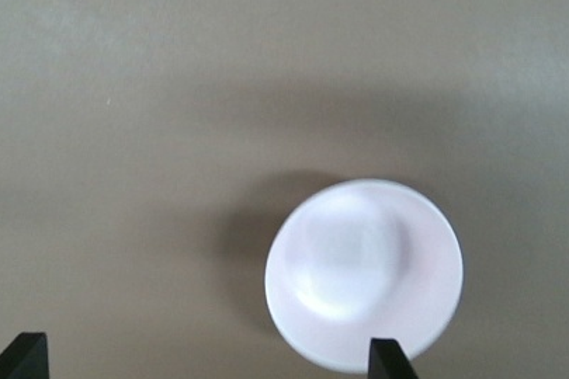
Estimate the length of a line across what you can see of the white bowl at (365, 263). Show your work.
Real size ≈ 12.3 cm
Edge pixels: (267, 302), (458, 246)
Size in pixels = √((458 - 267)² + (302 - 246)²) = 199 px
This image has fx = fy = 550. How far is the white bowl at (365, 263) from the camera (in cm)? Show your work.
Distance from the camera = focal length × real size / size in pixels = 550 × 12.3 / 199 = 34.0 cm
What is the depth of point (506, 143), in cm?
36.1
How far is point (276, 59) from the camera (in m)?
0.35
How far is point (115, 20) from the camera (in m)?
0.34
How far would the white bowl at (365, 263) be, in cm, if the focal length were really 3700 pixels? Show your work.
Distance from the camera = focal length × real size / size in pixels = 3700 × 12.3 / 199 = 228.7 cm
